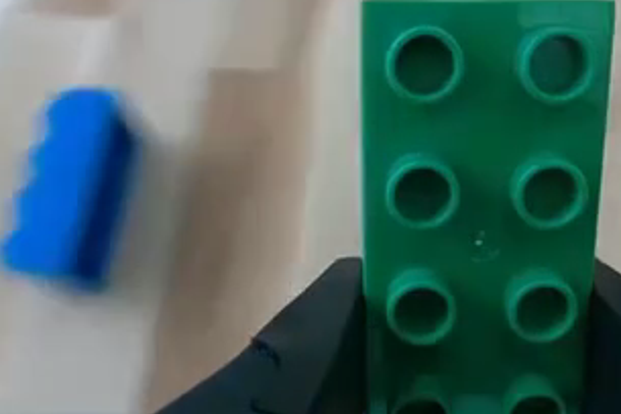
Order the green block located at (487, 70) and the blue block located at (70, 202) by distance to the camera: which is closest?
The nearer one is the green block.
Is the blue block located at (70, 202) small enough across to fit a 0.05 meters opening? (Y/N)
Y
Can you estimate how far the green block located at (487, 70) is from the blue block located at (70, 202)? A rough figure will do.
Roughly 18 centimeters.
